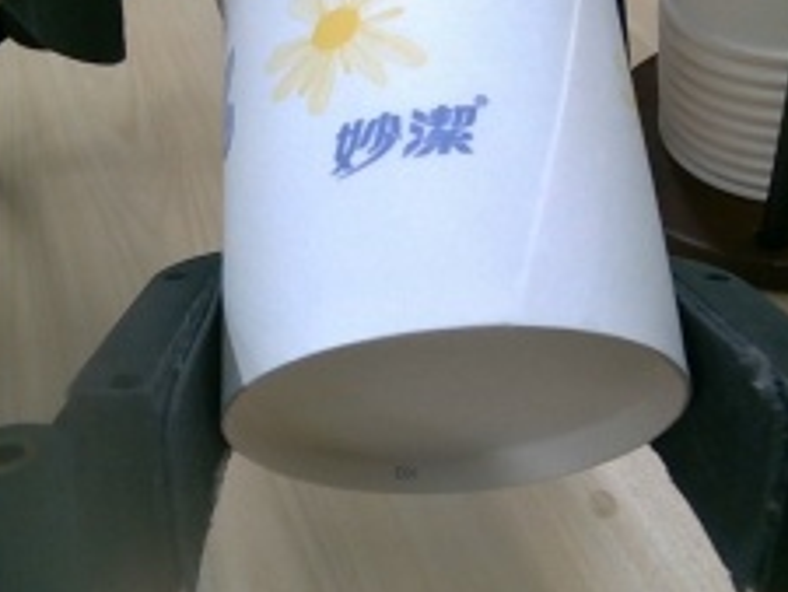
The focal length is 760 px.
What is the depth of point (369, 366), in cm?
6.6
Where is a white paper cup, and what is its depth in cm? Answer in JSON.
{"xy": [453, 352], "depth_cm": 6.4}
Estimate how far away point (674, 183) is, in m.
0.21
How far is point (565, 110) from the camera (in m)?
0.07
